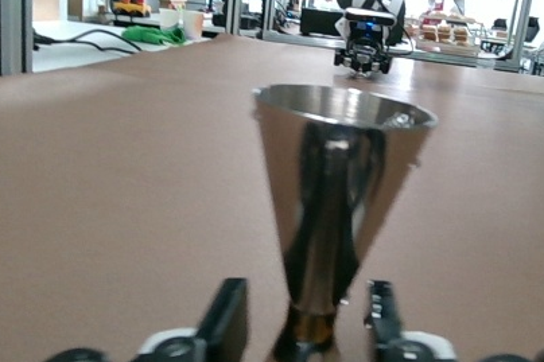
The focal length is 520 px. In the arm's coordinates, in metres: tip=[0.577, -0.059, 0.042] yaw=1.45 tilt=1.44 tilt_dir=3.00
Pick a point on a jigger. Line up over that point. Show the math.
Jigger: at (340, 146)
Where the gripper would land: (306, 325)
Offset right in the picture ≈ 0.003 m
Offset up in the picture ≈ -0.035 m, after correcting for the viewing angle (in raw pixels, the point is above the landing spot)
Picture right, in the arm's axes = (cos(yaw), sin(yaw)) = (cos(1.45), sin(1.45)) = (0.121, 0.993)
Picture up, in the arm's axes = (-sin(yaw), cos(yaw)) = (-0.993, 0.121)
Move = offset right × picture right + offset up × picture up = 0.003 × (0.121, 0.993) + (-0.035) × (-0.993, 0.121) = (0.035, -0.001) m
Goal = tip + move = (0.577, -0.059) + (0.035, -0.001) = (0.612, -0.060) m
Length of the move = √(0.035² + (-0.001)²) = 0.035 m
Lined up already (within 0.02 m)? 0.035 ≥ 0.02, so no
